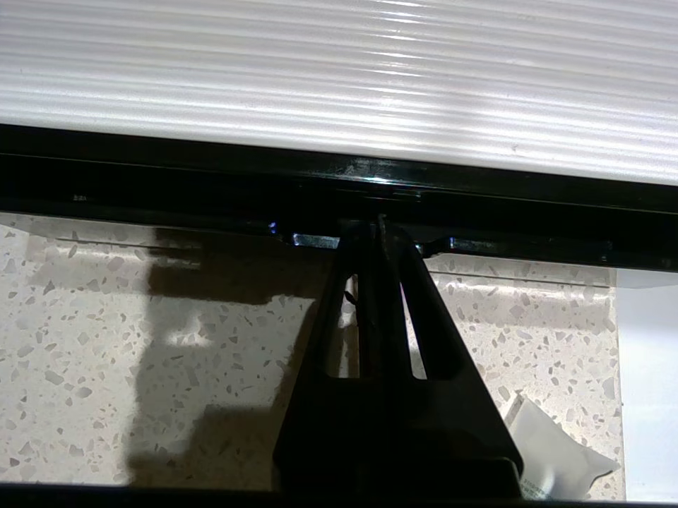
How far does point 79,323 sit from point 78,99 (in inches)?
3.52

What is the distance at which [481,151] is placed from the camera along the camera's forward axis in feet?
0.357

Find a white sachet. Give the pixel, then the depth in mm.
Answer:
(551, 458), 153 mm

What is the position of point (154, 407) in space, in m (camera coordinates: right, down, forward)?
(-0.065, 0.054, 0.160)

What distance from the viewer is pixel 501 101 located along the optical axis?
0.361ft

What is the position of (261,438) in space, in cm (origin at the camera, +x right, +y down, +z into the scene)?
(-2.7, 6.5, 16.0)

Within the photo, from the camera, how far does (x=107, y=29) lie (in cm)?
11.1

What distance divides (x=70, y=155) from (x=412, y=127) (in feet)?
0.265

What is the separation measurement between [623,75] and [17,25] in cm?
14.8

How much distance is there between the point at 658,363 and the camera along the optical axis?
1.072 ft

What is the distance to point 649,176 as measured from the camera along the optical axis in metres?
0.111

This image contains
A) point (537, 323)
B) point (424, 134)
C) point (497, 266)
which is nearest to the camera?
point (424, 134)

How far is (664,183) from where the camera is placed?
0.112 metres

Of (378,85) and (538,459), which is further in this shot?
(538,459)

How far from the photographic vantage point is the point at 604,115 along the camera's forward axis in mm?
110

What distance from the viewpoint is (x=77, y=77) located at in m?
0.109

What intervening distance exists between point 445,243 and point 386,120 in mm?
37

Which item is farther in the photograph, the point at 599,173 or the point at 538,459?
the point at 538,459
